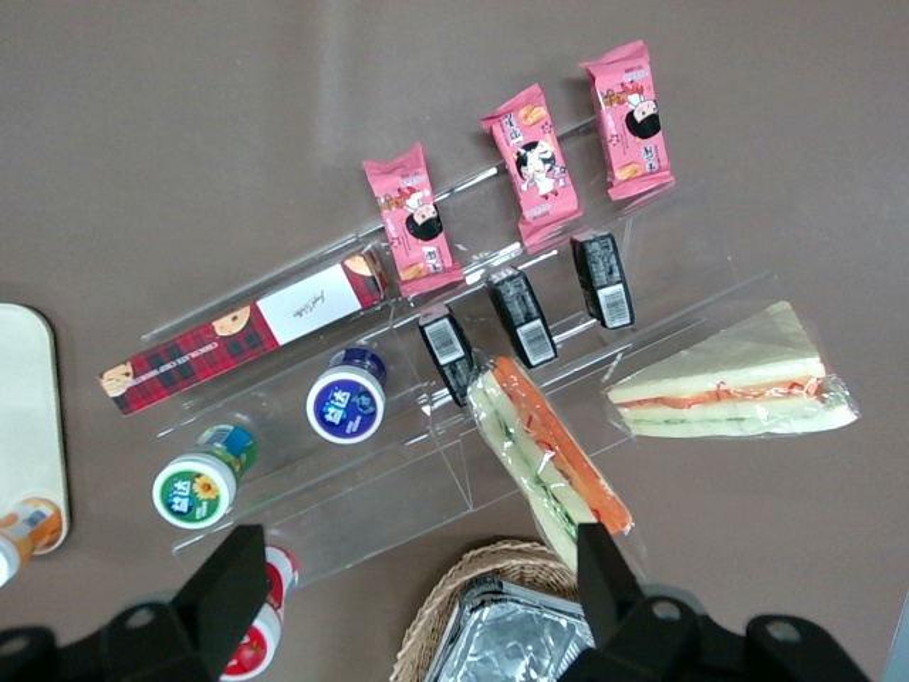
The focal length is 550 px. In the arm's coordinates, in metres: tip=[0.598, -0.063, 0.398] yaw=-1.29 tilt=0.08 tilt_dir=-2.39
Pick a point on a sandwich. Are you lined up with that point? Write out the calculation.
Sandwich: at (753, 380)
Spot straight below the gripper: (435, 341)
Error right in the image ≈ 0.201 m
Error up in the image ≈ -0.013 m
Image right, in the arm's axes = (cos(yaw), sin(yaw)) = (cos(-1.29), sin(-1.29)) = (0.277, -0.961)
Image up, in the arm's axes = (-sin(yaw), cos(yaw)) = (0.961, 0.277)
Move = error right × image right + error up × image up = 0.201 × (0.277, -0.961) + (-0.013) × (0.961, 0.277) = (0.043, -0.197) m
Goal = tip + move = (0.598, -0.063) + (0.043, -0.197) = (0.641, -0.260) m
Distance to move = √(0.043² + (-0.197)²) = 0.202 m
Lined up (within 0.02 m)? 0.202 ≥ 0.02, so no
